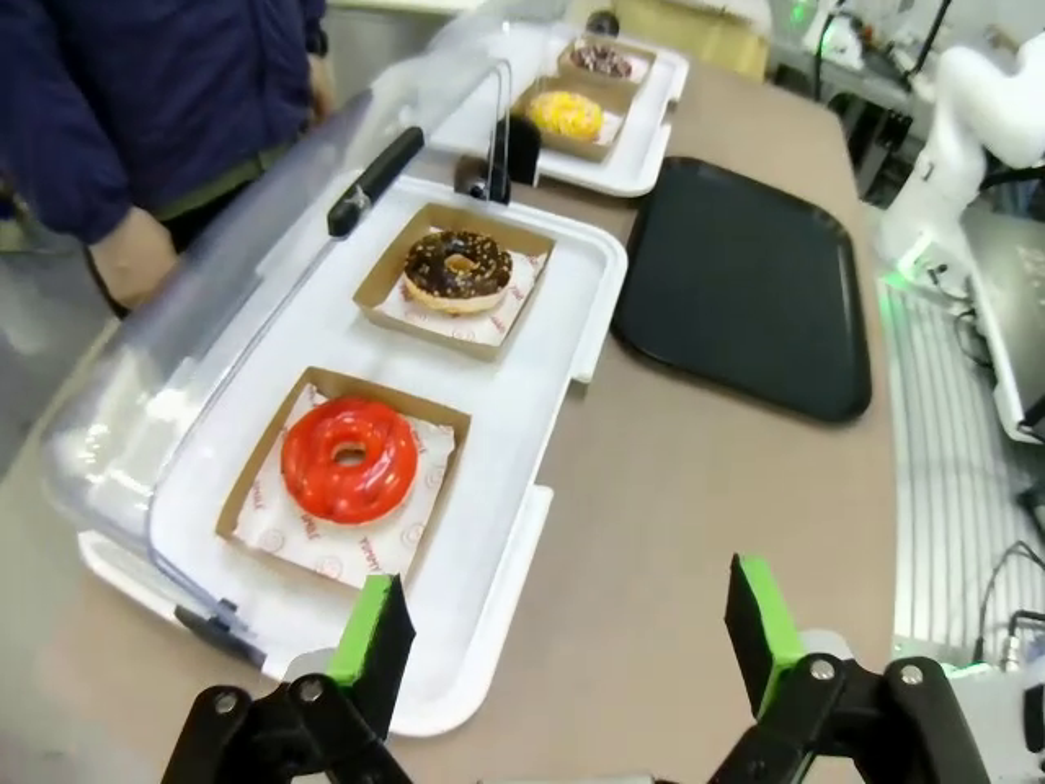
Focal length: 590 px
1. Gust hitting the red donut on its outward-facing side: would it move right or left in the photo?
right
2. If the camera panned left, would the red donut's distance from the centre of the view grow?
no
